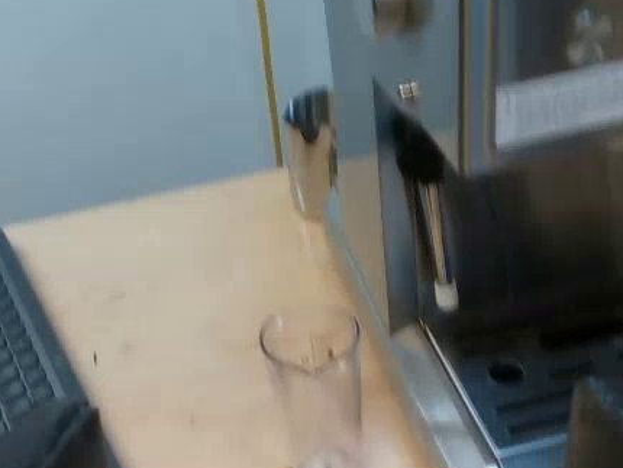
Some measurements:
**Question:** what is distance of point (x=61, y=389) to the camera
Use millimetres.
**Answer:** 578 mm

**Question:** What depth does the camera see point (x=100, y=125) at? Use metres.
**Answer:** 1.138 m

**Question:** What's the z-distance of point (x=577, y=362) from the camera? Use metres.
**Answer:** 0.492 m

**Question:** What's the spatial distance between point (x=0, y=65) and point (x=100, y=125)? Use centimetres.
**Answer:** 14.1 cm

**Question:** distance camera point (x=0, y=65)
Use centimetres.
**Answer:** 105.7 cm

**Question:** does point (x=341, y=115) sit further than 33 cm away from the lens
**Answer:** yes

